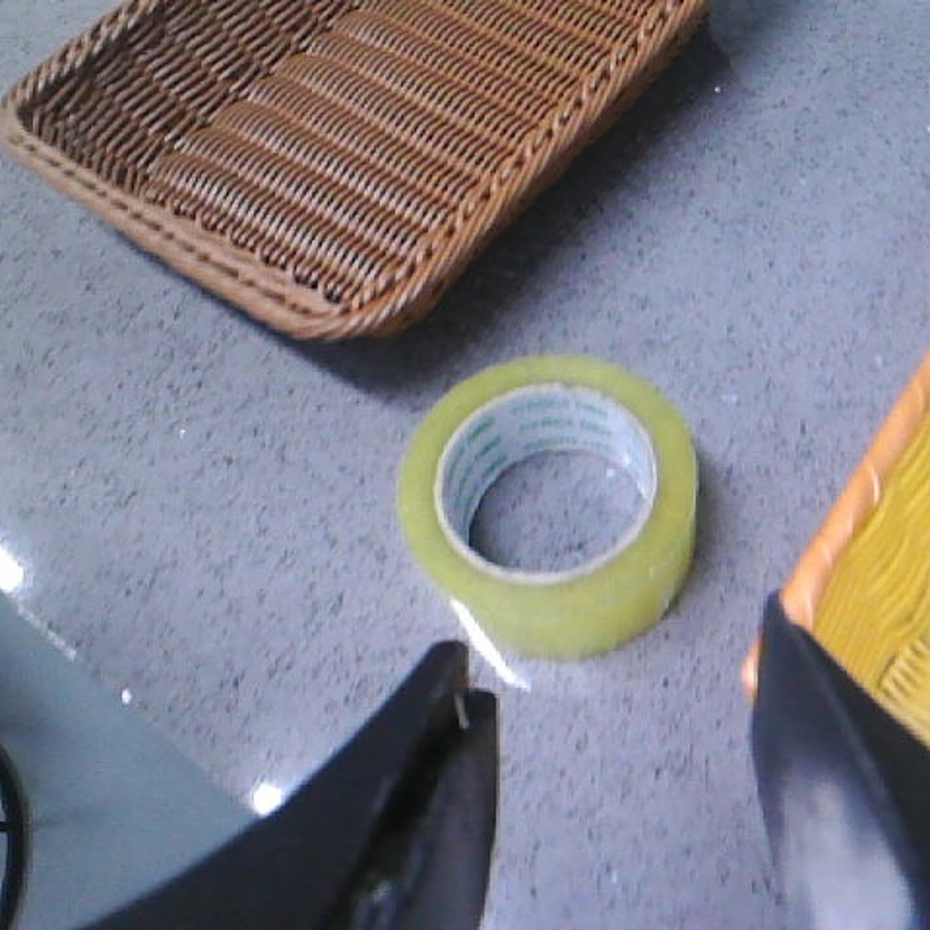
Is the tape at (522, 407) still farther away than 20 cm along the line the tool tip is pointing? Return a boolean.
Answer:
True
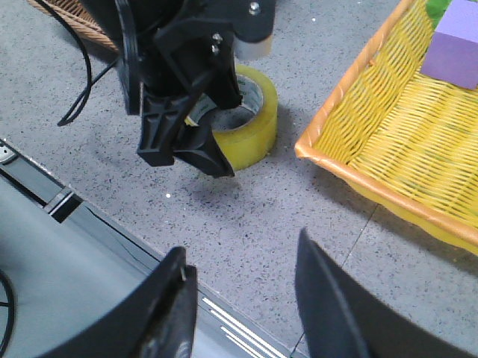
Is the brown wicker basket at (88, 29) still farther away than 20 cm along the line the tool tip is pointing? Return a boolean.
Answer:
True
